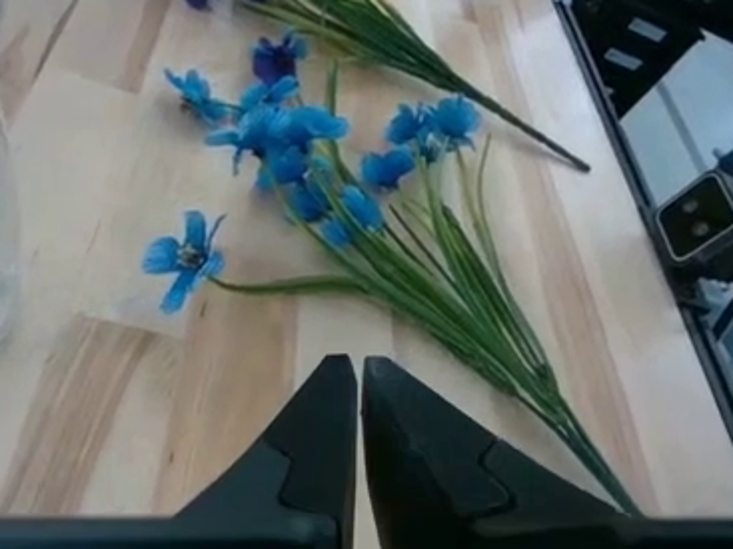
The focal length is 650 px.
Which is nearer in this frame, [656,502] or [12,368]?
[12,368]

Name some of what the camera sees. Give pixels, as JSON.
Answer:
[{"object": "blue spray", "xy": [308, 134]}]

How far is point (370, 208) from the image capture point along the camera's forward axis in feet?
0.871

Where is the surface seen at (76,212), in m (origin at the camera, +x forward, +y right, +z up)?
(0.237, -0.111, 0.024)

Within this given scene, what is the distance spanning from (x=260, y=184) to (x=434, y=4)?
0.264 m

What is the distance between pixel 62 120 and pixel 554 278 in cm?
24.7

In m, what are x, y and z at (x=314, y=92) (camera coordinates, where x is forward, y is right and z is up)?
(0.344, -0.029, 0.097)

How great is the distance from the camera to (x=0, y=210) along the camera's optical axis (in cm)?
22.3

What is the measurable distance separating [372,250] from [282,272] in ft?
0.124

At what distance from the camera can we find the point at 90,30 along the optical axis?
29.9 cm

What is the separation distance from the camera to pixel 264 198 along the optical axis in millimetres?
285

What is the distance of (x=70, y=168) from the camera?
24.8 cm

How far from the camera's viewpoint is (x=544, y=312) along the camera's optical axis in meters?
0.323

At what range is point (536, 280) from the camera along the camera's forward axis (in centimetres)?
33.5

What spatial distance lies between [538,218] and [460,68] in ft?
0.409

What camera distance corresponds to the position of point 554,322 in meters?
0.322

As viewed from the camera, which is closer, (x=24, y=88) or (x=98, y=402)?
(x=98, y=402)

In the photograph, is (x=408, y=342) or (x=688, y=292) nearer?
(x=408, y=342)
